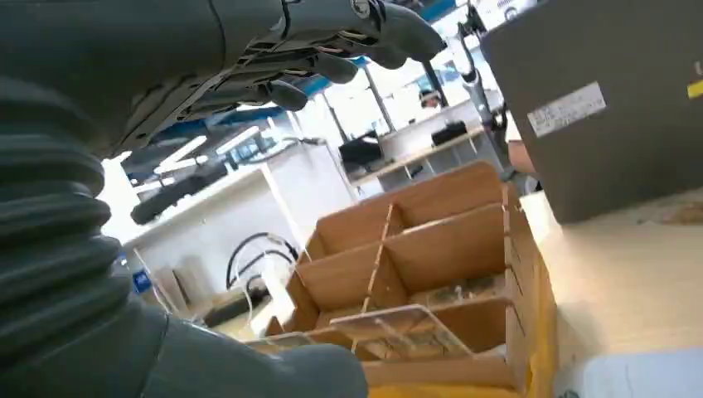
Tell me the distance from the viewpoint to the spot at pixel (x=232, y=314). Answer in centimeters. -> 64.9 cm
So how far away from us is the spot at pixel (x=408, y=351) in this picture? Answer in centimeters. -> 20.0 cm
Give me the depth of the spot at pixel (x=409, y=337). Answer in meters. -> 0.188 m
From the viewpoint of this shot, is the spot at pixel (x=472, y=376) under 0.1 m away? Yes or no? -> no
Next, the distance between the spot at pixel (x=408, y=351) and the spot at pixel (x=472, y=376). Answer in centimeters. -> 3.6 cm
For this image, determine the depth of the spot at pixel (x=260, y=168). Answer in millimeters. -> 591 mm
